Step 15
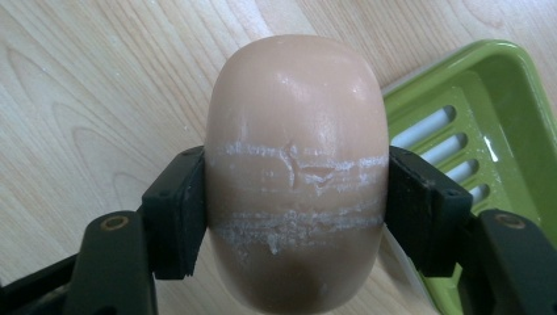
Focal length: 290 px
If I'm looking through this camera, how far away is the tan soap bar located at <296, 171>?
0.074 m
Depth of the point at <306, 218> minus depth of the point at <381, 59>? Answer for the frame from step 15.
-0.083 m
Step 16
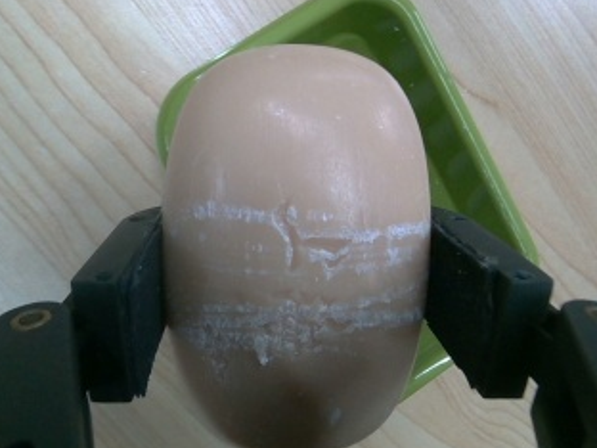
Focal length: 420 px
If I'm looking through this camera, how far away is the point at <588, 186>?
0.199 m
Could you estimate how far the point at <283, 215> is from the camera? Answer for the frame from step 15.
0.076 m
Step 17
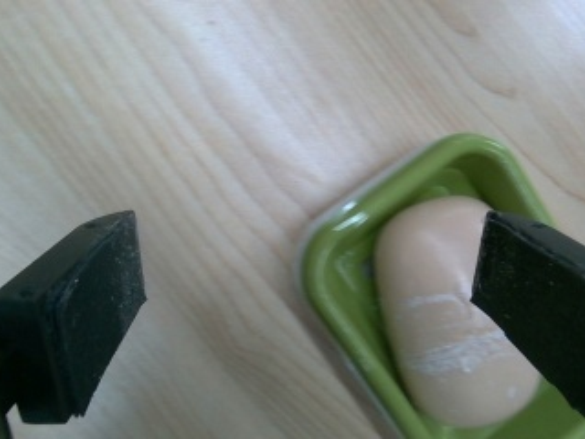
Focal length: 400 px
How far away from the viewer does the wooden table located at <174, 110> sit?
0.163 m
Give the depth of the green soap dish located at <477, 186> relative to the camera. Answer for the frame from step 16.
0.151 m
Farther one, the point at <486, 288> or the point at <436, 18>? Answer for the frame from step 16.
The point at <436, 18>
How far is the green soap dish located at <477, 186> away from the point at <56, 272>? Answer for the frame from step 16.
0.155 m
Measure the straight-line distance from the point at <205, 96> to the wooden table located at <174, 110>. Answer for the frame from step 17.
0.014 m
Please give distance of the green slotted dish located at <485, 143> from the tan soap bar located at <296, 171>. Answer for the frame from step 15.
0.145 m
